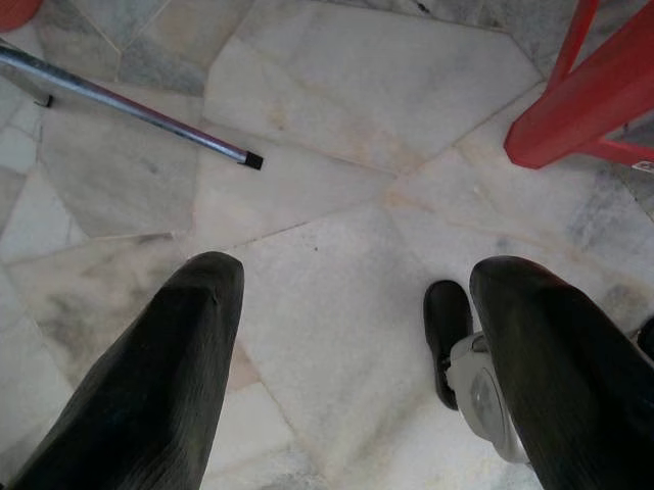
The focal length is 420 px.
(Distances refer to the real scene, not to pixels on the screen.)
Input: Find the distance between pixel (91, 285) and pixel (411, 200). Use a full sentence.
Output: A straight line from pixel (91, 285) to pixel (411, 200) would be 55.4 cm long.
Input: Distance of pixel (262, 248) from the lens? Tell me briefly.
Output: Measured from the camera, pixel (262, 248) is 66.5 cm away.
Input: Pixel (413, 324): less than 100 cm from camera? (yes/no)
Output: Yes
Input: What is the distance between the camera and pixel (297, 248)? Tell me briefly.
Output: Pixel (297, 248) has a depth from the camera of 65.8 cm.
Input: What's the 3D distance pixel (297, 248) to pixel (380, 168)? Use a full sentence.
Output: Measured in 3D, the distance from pixel (297, 248) to pixel (380, 168) is 18.0 cm.
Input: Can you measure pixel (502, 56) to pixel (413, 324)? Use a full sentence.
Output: The real-world distance between pixel (502, 56) and pixel (413, 324) is approximately 42.9 cm.
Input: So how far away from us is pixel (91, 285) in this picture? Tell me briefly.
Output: The distance from the camera to pixel (91, 285) is 70.3 cm.
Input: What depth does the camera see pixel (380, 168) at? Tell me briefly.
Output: By my estimate, pixel (380, 168) is 64.6 cm from the camera.
